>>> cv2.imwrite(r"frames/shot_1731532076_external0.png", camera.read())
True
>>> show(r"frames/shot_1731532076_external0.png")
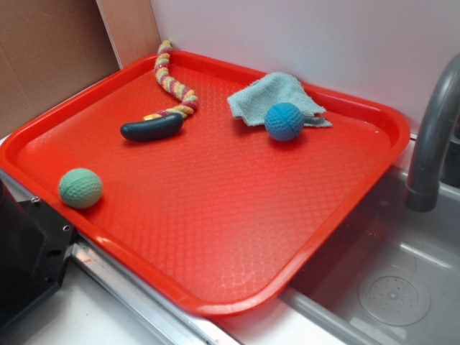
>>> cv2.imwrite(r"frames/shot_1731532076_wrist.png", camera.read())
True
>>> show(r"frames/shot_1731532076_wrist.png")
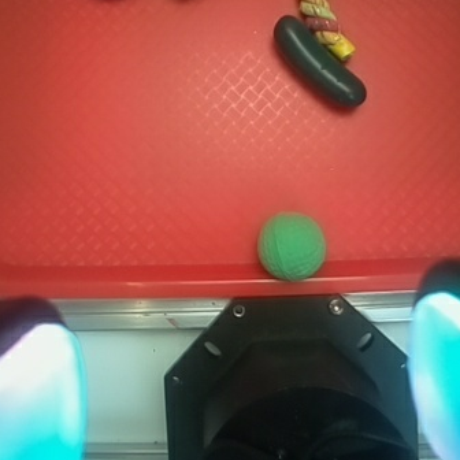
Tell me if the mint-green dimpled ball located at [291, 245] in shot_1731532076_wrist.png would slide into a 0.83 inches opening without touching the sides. no
